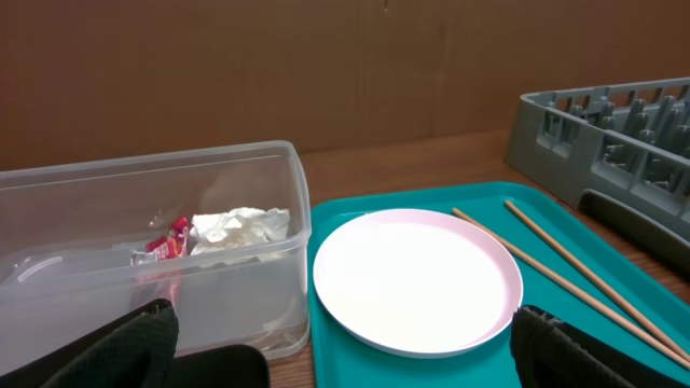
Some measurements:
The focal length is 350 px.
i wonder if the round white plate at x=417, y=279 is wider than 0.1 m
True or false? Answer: True
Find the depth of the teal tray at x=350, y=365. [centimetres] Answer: The teal tray at x=350, y=365 sits about 26.5 cm away.
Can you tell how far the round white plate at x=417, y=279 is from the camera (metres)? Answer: The depth is 0.335 m.
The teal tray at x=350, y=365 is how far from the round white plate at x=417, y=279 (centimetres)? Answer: About 10.7 cm, straight-line.
